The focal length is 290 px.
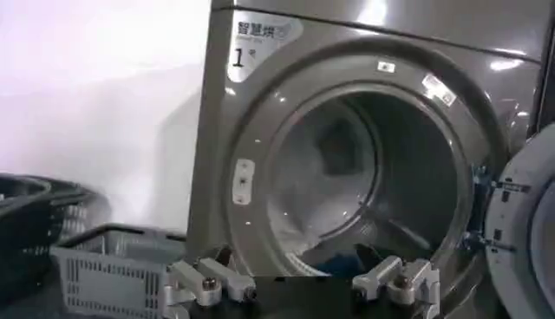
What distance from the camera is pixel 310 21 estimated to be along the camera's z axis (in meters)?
0.24

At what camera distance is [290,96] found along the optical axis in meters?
0.24

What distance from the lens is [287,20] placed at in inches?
9.35

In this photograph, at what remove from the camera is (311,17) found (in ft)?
0.78

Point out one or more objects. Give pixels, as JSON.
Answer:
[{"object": "navy fabric", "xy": [334, 261]}]
